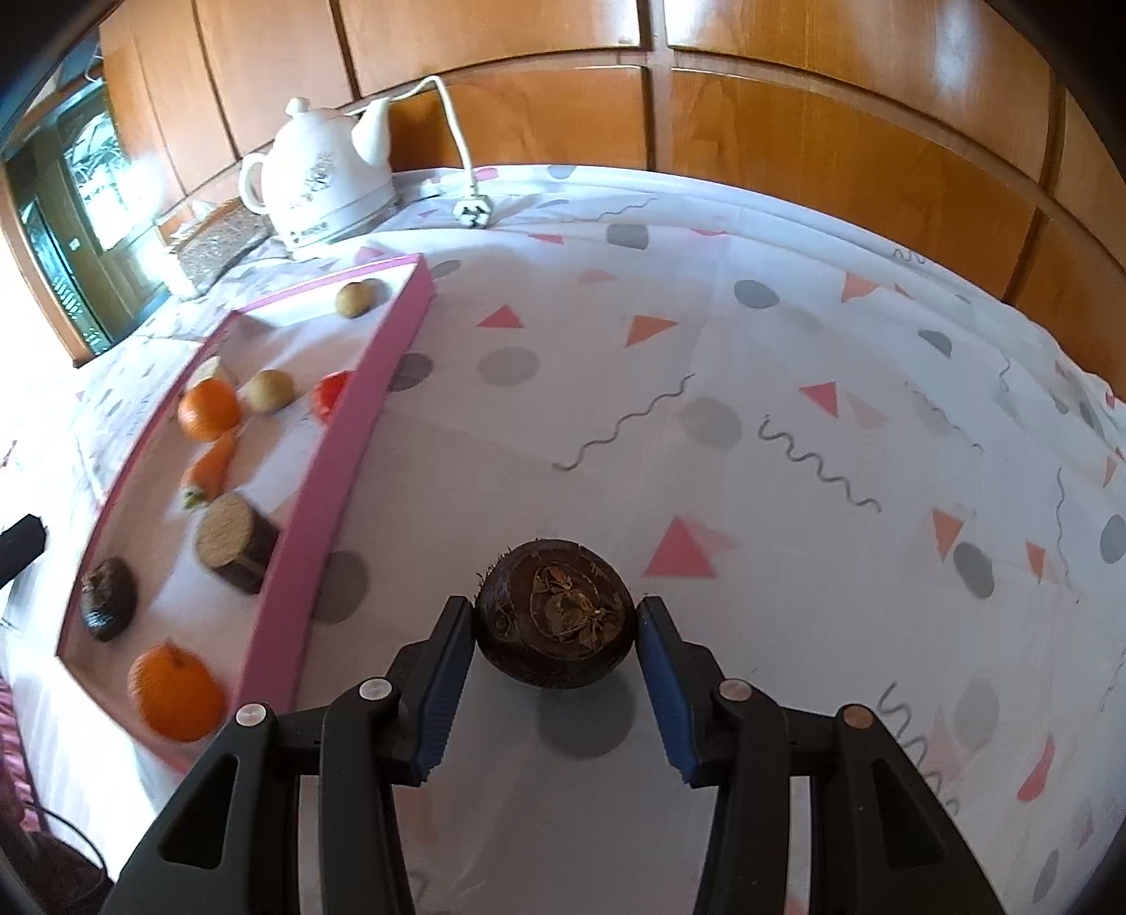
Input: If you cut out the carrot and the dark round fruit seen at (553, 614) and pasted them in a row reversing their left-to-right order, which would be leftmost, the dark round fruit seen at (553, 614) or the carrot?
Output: the dark round fruit
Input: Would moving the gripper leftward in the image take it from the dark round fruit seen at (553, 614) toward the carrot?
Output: yes
